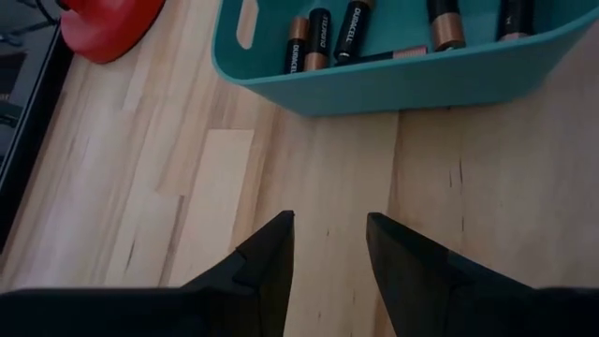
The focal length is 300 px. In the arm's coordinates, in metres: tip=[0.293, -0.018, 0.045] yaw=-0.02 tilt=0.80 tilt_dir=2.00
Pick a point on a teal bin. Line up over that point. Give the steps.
Teal bin: at (488, 73)
Going straight down, the gripper lands at: (364, 241)
Gap right in the picture ≈ 0.061 m
Gap up in the picture ≈ 0.052 m
Picture right, in the arm's axes = (cos(yaw), sin(yaw)) = (cos(-0.02), sin(-0.02)) = (1.000, -0.020)
Picture up, in the arm's axes = (-sin(yaw), cos(yaw)) = (0.020, 1.000)
Move = gap right * picture right + gap up * picture up = 0.061 * (1.000, -0.020) + 0.052 * (0.020, 1.000) = (0.062, 0.051) m
New position = tip + move = (0.293, -0.018) + (0.062, 0.051) = (0.355, 0.033) m
Distance to move = sqrt(0.062^2 + 0.051^2) = 0.080 m
Lined up to begin with (within 0.02 m)? 0.080 >= 0.02, so no
